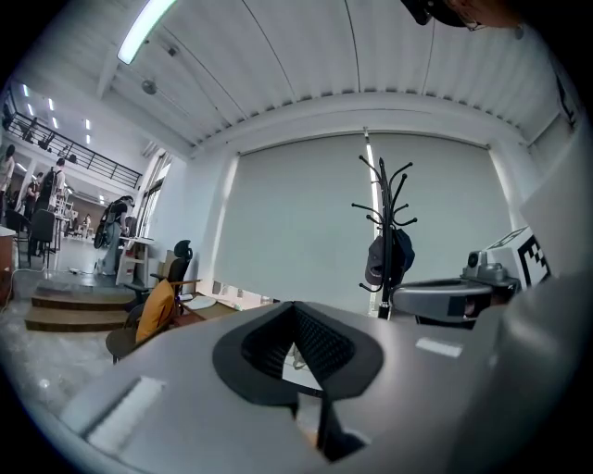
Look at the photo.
Query: i need the depth for the spot at column 267, row 191
Result: ~1.214 meters.
Query: Estimate how far from the lens the spot at column 295, row 142 is.
Result: ~1.229 meters.
Query: Which sits further from the lens, the spot at column 280, row 207 or the spot at column 336, row 233?
Result: The spot at column 280, row 207.
Query: depth check: the spot at column 194, row 266 vs the spot at column 309, row 265, which is farther
Result: The spot at column 194, row 266.
